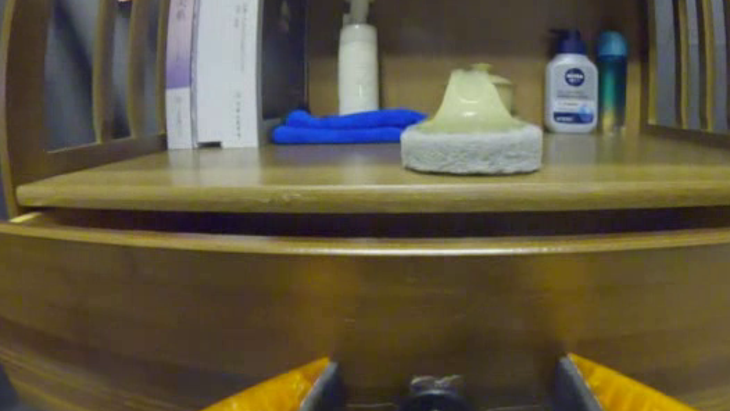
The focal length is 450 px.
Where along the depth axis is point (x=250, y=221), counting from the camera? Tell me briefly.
Maybe 0.205 metres.
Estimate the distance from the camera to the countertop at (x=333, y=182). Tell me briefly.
I'd estimate 0.208 metres.
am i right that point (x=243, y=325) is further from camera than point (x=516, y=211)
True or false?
False
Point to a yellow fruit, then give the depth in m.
I don't see the yellow fruit anywhere in the frame.
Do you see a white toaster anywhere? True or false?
False
